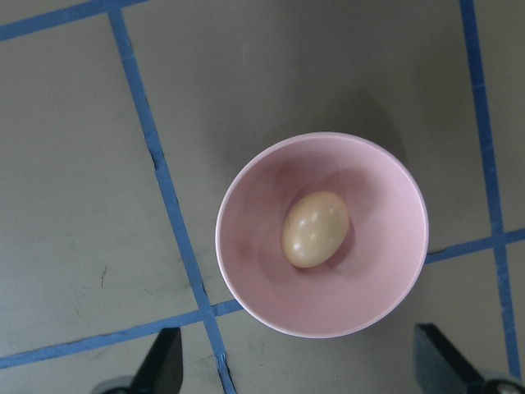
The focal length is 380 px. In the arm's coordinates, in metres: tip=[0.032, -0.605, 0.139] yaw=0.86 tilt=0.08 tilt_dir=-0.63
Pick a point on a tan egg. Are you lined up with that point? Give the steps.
Tan egg: at (316, 225)
Spot straight below the gripper: (280, 247)
Error right in the picture ≈ 0.024 m
Error up in the picture ≈ 0.018 m
Picture right, in the arm's axes = (cos(yaw), sin(yaw)) = (cos(0.86), sin(0.86)) = (0.652, 0.758)
Picture up, in the arm's axes = (-sin(yaw), cos(yaw)) = (-0.758, 0.652)
Move = error right × picture right + error up × picture up = 0.024 × (0.652, 0.758) + 0.018 × (-0.758, 0.652) = (0.002, 0.030) m
New position = tip + move = (0.032, -0.605) + (0.002, 0.030) = (0.034, -0.575) m
Length of the move = √(0.002² + 0.030²) = 0.030 m
Lined up (within 0.02 m)? 0.030 ≥ 0.02, so no
